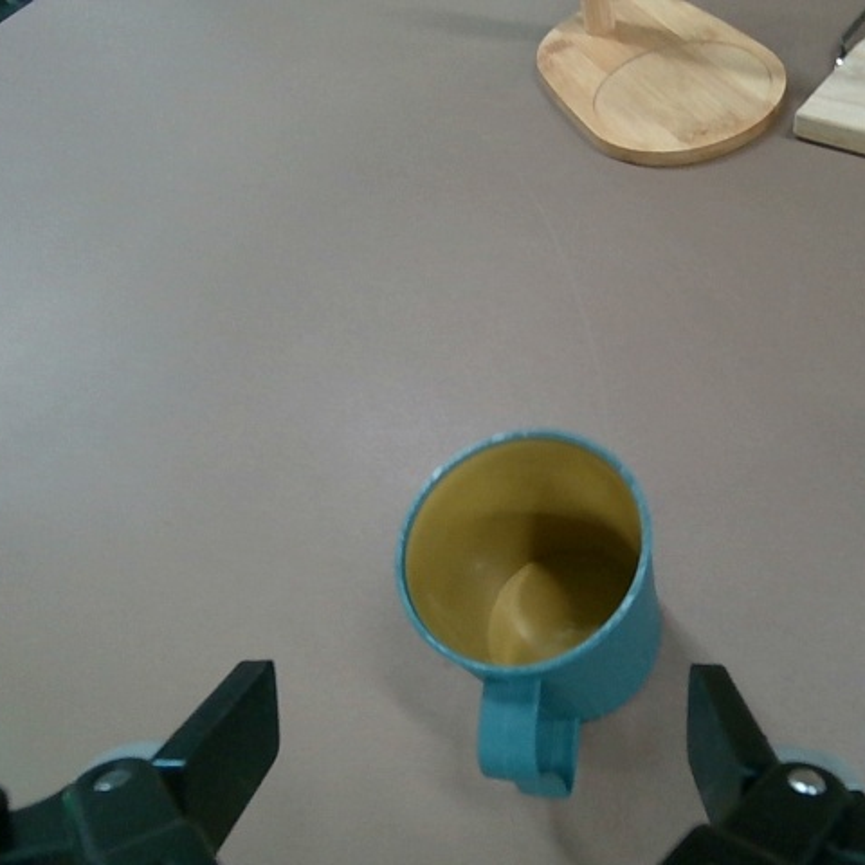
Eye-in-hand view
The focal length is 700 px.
For the TCP to aim directly at the cup, the required in-plane correction is 10 millimetres to the right and 12 millimetres up.
The cup lies ahead of the gripper tips, along the gripper axis, by 125 millimetres.
